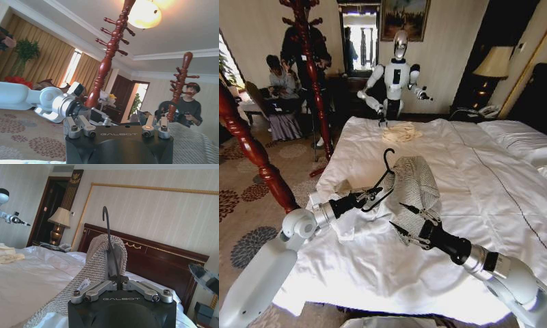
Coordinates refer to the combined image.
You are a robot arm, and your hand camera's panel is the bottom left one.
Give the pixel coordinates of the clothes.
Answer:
(99, 257)

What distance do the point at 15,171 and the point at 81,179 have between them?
1409 mm

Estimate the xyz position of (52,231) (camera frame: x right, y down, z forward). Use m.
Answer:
(-1.099, -0.312, 2.549)

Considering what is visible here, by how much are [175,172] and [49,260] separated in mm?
2033

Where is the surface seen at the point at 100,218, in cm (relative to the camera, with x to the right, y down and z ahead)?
(-16.8, -52.2, 241.9)

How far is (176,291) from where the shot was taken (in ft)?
5.419

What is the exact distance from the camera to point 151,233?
1.951 m

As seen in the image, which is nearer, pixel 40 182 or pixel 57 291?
pixel 57 291

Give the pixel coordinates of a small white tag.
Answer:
[83, 284]

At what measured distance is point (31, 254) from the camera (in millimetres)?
1499

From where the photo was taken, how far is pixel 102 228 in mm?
2288

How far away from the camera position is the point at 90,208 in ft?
8.438

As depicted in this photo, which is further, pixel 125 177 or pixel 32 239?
pixel 32 239

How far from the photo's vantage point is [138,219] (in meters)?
2.069

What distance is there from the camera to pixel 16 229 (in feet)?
10.365

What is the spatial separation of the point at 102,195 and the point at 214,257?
1.951m

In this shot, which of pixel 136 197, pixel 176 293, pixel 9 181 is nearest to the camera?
pixel 176 293

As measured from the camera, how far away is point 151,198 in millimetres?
2021

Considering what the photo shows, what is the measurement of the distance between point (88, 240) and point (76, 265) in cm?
112.7
